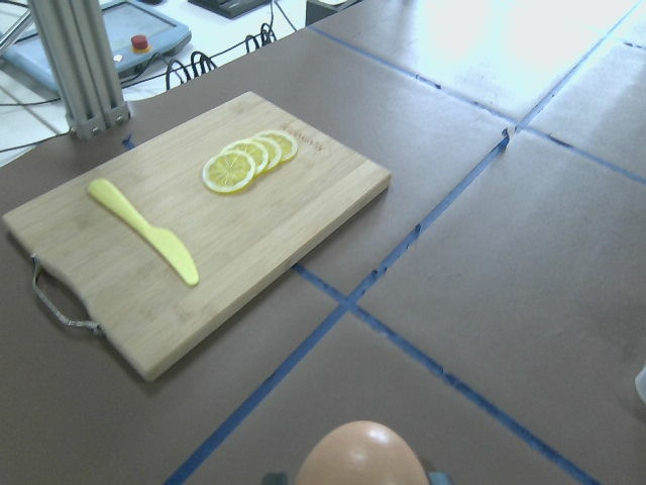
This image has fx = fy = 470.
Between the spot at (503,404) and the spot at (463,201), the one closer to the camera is the spot at (503,404).
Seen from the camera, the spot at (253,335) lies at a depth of 16.0 inches.
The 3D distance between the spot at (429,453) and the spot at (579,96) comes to 24.6 inches.
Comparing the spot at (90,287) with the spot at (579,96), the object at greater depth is the spot at (579,96).
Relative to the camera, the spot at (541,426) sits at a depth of 14.6 inches.
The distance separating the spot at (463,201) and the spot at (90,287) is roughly 15.7 inches.
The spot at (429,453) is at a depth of 13.9 inches.
